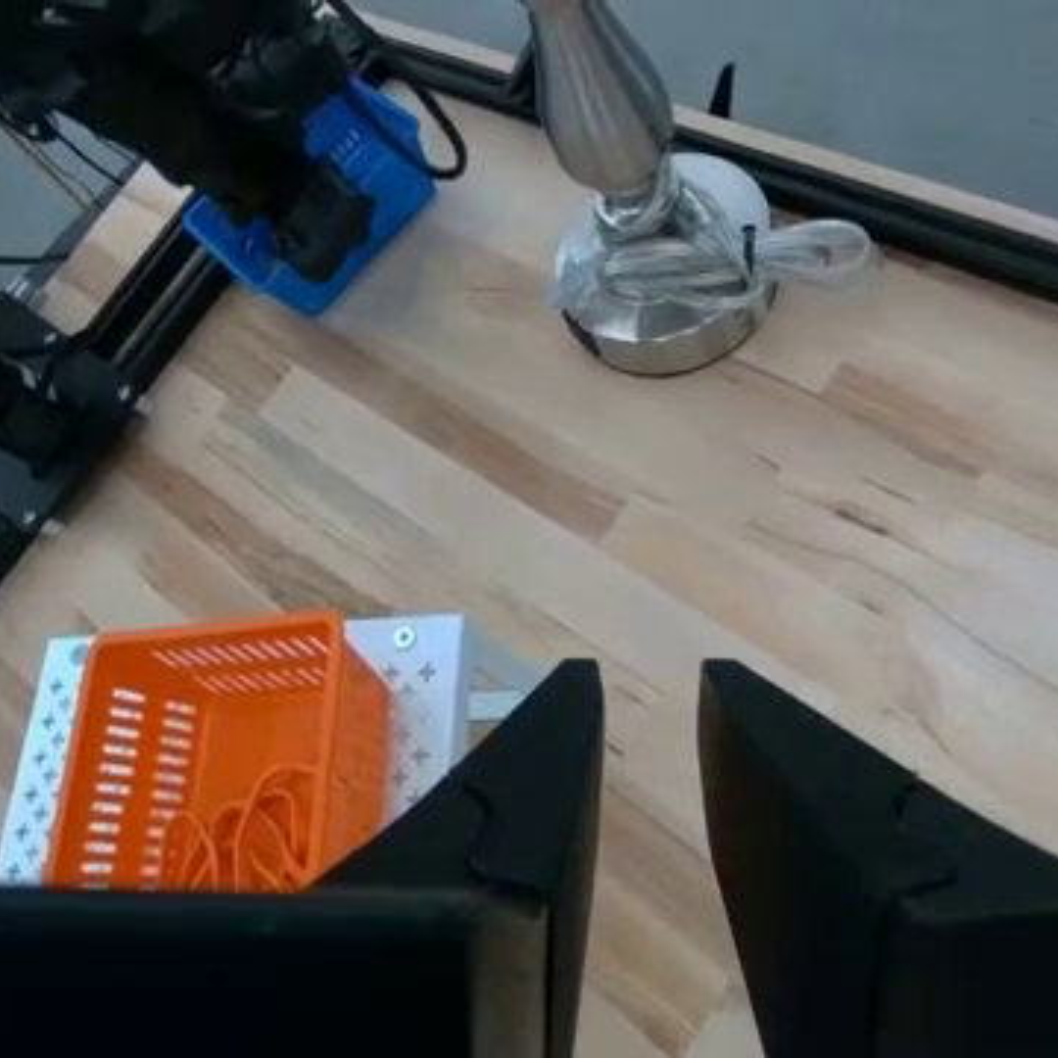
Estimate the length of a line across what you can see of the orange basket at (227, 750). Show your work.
Actual span ~ 11.6 cm
Opposite edges: (72, 750), (386, 750)
Span in the image = 386 - 72 = 314 px
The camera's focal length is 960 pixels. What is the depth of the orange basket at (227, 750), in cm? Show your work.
Depth = focal length * actual span / span in the image = 960 * 11.6 / 314 = 35.5 cm
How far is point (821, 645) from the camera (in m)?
0.460
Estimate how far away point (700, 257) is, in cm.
48.8
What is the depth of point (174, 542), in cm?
63.2
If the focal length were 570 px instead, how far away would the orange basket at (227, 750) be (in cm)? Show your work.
Depth = focal length * actual span / span in the image = 570 * 11.6 / 314 = 21.1 cm
